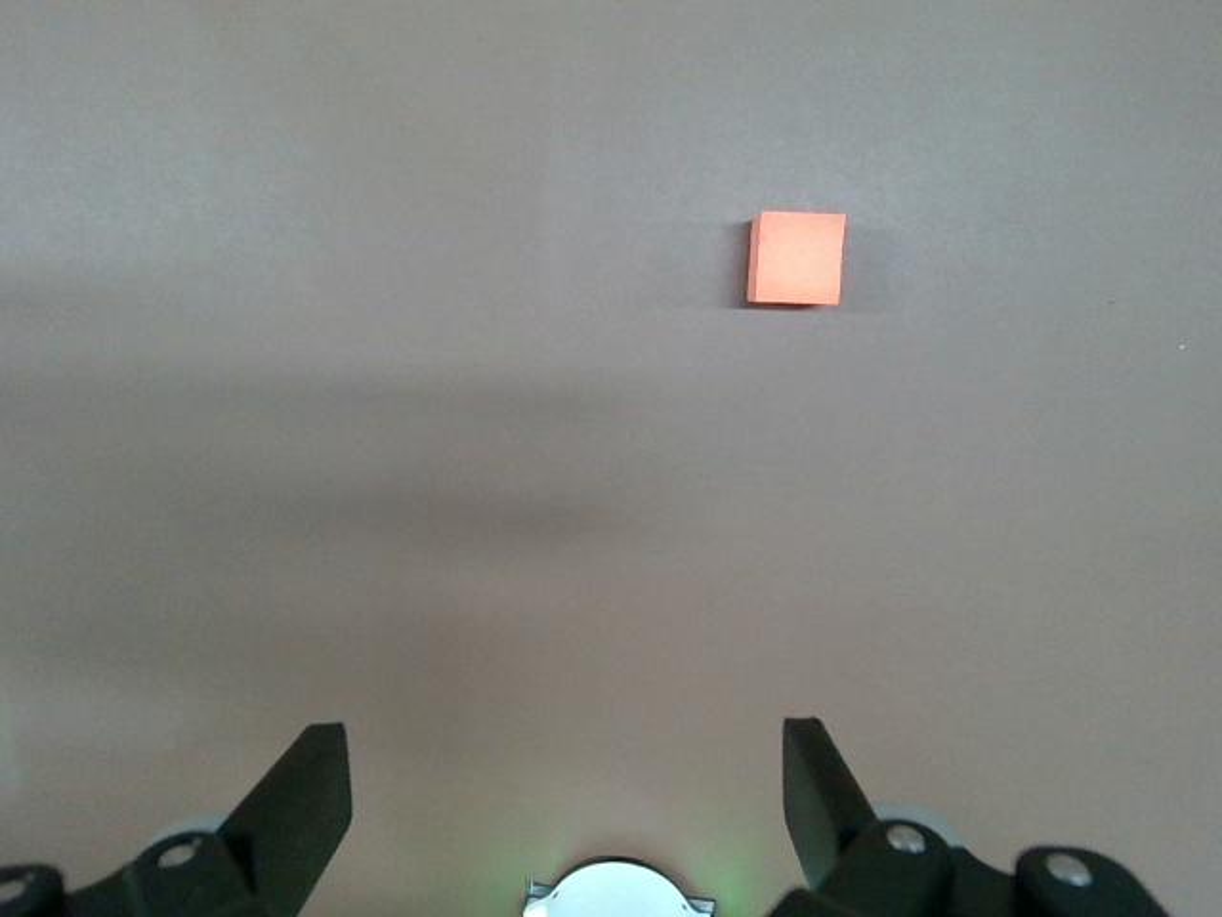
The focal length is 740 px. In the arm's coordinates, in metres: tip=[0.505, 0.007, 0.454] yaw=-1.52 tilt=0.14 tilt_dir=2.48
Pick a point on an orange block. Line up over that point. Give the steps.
Orange block: pixel (795, 247)
Going straight down, the gripper lands at: (648, 410)
Offset right in the picture: about 0.106 m
Offset up in the picture: about 0.125 m
Picture right, in the arm's axes = (cos(yaw), sin(yaw)) = (cos(-1.52), sin(-1.52)) = (0.051, -0.999)
Picture up, in the arm's axes = (-sin(yaw), cos(yaw)) = (0.999, 0.051)
Move = offset right * picture right + offset up * picture up = 0.106 * (0.051, -0.999) + 0.125 * (0.999, 0.051) = (0.130, -0.100) m
Goal = tip + move = (0.505, 0.007) + (0.130, -0.100) = (0.635, -0.093) m
Distance to move = sqrt(0.130^2 + (-0.100)^2) = 0.164 m
Lined up to begin with (within 0.02 m)? 0.164 >= 0.02, so no
